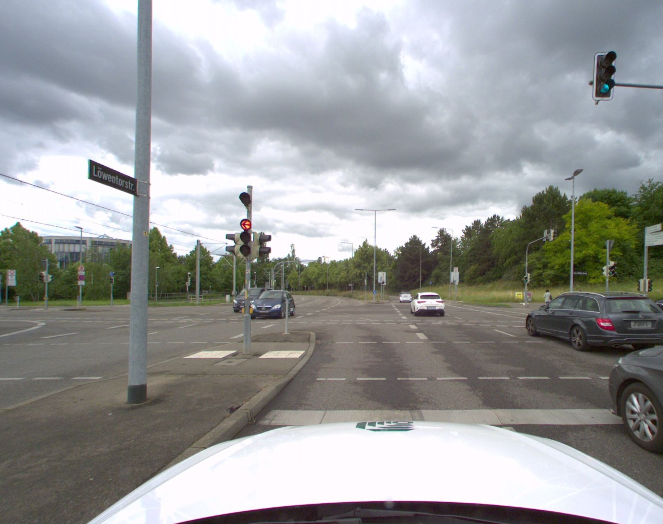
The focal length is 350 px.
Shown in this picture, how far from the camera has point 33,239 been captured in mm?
62228

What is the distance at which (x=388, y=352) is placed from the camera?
325 inches

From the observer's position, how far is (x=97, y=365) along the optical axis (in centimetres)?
793

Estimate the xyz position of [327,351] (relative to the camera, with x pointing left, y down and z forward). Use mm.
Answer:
(61, 2195, 8638)

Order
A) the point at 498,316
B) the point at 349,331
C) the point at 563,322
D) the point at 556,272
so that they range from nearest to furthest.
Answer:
the point at 563,322, the point at 349,331, the point at 498,316, the point at 556,272

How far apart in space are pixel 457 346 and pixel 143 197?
7.43 meters

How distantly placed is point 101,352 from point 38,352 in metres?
1.79

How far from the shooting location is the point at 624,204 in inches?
2031

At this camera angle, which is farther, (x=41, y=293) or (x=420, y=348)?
(x=41, y=293)

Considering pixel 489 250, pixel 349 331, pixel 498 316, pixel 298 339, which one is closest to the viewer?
pixel 298 339

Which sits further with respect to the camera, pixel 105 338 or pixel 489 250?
pixel 489 250

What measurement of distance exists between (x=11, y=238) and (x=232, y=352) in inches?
2724

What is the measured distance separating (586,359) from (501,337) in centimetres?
362

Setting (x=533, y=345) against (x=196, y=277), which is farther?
(x=196, y=277)

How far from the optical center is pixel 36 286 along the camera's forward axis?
51.0 m

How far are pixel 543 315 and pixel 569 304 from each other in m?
1.26

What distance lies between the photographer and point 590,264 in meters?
42.2

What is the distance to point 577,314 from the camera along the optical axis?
310 inches

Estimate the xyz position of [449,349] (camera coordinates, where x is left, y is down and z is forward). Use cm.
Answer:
(-299, 218, 839)

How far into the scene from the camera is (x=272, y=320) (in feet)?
60.0

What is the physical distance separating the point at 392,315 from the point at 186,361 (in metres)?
15.1

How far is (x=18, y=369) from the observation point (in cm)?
791

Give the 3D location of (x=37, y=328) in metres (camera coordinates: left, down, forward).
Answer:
(12.71, 2.98, 17.23)
